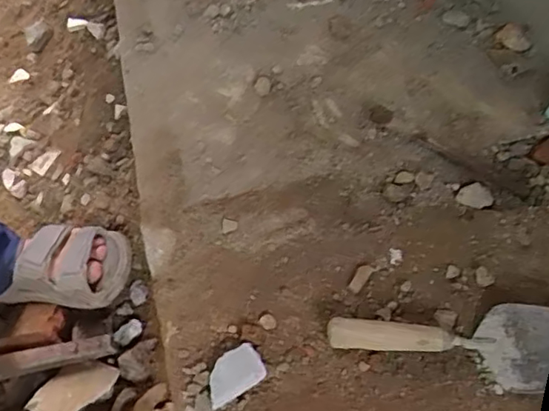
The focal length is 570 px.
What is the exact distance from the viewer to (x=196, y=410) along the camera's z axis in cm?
61.0

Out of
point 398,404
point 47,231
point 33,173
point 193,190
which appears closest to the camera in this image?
point 398,404

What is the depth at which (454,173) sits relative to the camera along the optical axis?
75.4cm

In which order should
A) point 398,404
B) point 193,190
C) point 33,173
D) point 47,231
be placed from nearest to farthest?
point 398,404
point 193,190
point 47,231
point 33,173

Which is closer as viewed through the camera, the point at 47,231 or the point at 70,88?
the point at 47,231

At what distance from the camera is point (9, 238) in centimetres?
85.1

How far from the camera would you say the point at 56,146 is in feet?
3.376

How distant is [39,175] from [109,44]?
27.6 cm

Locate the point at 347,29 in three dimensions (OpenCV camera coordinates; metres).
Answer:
(0.116, -0.280, 0.906)

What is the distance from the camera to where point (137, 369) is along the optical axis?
76.0 cm

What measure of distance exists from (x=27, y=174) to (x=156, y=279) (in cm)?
46.3

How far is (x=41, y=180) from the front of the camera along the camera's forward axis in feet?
3.282

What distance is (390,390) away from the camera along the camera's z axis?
62.3 centimetres

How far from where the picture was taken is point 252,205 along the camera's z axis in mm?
731

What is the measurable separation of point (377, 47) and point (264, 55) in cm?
17.5

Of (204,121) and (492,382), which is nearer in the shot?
(492,382)

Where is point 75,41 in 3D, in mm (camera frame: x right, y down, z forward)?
(-398, -329, 1141)

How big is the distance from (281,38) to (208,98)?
159mm

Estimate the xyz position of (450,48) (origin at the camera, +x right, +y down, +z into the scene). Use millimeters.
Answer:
(276, -247, 892)

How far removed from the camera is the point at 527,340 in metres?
0.626

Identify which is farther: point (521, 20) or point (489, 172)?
point (521, 20)

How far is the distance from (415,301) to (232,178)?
278 millimetres

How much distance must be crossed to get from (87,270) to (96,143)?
26.6cm
